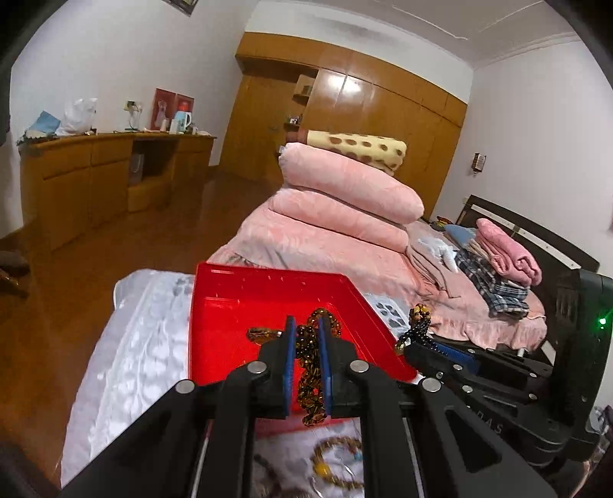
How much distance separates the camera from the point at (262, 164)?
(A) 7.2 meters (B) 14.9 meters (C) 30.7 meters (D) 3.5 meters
(D) 3.5 meters
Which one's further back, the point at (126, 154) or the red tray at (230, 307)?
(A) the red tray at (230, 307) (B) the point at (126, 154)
(B) the point at (126, 154)
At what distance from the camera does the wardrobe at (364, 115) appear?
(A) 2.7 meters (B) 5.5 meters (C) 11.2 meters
(A) 2.7 meters
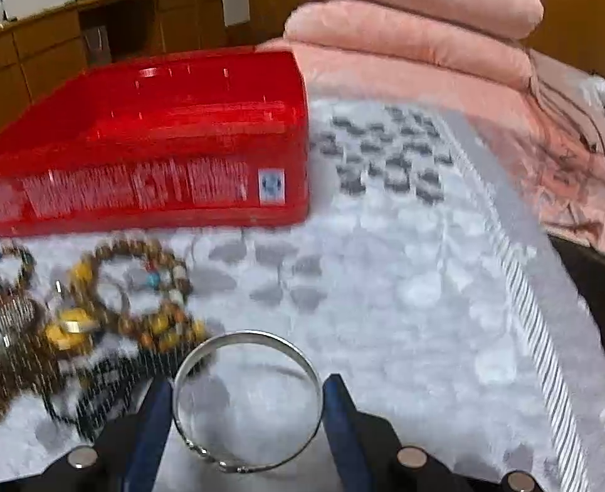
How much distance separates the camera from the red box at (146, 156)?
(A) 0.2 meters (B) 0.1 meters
(A) 0.2 meters
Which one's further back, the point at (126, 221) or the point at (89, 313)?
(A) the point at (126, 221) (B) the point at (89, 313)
(A) the point at (126, 221)
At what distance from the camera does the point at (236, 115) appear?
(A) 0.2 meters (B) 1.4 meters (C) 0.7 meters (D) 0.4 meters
(D) 0.4 meters
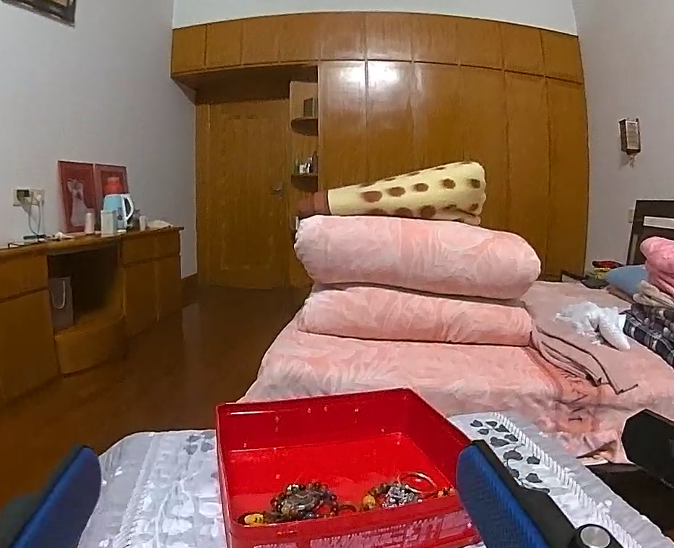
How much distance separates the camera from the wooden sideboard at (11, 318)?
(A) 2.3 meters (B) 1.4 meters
(B) 1.4 meters
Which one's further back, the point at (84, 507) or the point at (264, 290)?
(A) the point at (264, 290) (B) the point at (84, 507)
(A) the point at (264, 290)
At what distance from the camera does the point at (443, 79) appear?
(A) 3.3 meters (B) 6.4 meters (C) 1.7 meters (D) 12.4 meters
(A) 3.3 meters
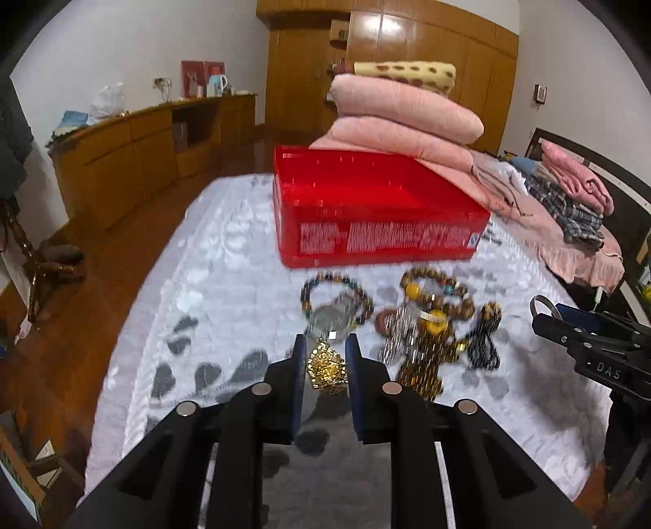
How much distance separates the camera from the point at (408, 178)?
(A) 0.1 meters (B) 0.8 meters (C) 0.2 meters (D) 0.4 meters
(D) 0.4 meters
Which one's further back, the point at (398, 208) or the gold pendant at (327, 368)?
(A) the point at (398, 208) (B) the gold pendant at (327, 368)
(A) the point at (398, 208)
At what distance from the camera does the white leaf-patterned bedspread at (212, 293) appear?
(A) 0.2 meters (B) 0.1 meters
(A) 0.2 meters
